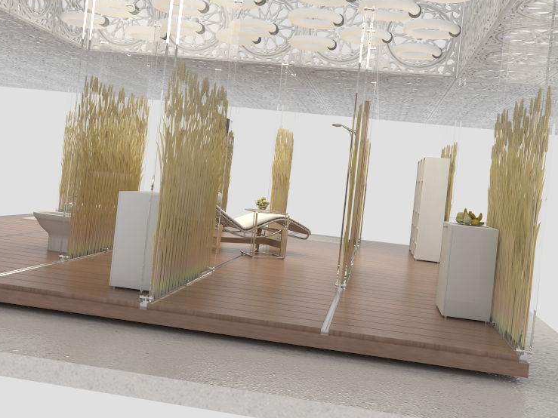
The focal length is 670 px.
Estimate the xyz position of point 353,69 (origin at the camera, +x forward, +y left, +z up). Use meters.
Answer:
(10.67, -1.20, 2.24)

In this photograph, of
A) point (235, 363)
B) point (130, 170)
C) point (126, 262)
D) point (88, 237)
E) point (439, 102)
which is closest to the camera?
point (235, 363)

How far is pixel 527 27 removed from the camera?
4903 millimetres

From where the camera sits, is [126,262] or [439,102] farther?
[439,102]

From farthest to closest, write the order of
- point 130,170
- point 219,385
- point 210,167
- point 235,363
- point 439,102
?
point 439,102, point 130,170, point 210,167, point 235,363, point 219,385

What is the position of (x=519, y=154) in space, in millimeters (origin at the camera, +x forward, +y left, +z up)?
(4744, -1702, 388)

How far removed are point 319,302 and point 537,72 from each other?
7.77 ft

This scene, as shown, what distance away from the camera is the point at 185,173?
16.7 feet

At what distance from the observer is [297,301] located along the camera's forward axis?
531 cm

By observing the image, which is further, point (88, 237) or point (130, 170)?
point (130, 170)

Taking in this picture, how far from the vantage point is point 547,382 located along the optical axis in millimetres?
4348

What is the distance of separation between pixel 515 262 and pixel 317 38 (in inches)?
238

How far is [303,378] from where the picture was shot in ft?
12.6

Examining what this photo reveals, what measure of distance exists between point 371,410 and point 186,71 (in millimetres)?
2687

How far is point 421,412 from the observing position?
3.48 metres

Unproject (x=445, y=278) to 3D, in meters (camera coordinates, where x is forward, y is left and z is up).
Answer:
(5.28, -1.30, -0.54)

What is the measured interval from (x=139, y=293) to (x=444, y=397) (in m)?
2.29

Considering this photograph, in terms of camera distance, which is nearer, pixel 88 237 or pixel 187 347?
pixel 187 347

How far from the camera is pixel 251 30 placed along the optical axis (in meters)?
9.71

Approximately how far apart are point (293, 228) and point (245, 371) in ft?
16.6

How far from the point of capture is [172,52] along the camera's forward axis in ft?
15.3

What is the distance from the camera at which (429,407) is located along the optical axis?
358 cm

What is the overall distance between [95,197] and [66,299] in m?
2.05
